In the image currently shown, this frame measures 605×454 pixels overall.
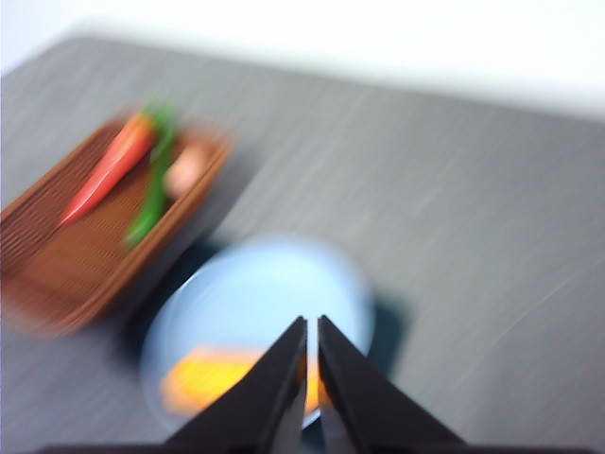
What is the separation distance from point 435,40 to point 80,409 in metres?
0.666

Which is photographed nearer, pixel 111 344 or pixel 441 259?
pixel 111 344

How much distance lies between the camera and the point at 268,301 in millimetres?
457

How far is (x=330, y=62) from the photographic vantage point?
2.499 feet

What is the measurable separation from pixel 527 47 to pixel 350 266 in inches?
16.73

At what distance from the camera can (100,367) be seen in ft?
1.374

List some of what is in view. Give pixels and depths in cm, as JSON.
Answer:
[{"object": "basket", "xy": [57, 265], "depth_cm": 49.5}, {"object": "light-blue plate", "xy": [274, 283], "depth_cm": 47.0}, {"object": "corn", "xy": [213, 374], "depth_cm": 35.7}, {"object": "green vegetable", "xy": [151, 199], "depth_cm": 52.1}, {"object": "carrot", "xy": [109, 169], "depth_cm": 54.3}, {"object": "pale ball", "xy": [189, 165], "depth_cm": 53.9}]

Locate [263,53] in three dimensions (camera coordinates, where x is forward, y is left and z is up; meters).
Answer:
(0.800, 0.088, 0.323)

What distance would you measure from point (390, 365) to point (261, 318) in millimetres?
138

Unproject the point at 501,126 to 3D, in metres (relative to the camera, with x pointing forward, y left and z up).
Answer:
(0.650, -0.290, 0.151)

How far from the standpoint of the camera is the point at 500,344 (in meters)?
0.417

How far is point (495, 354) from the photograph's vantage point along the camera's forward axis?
41.0 centimetres

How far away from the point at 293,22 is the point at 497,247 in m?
0.507

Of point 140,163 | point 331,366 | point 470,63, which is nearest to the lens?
point 331,366

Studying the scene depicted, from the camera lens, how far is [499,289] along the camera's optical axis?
459 millimetres

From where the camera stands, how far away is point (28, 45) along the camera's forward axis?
89.0cm

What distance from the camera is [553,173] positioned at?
1.903 ft

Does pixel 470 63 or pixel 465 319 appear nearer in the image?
pixel 465 319
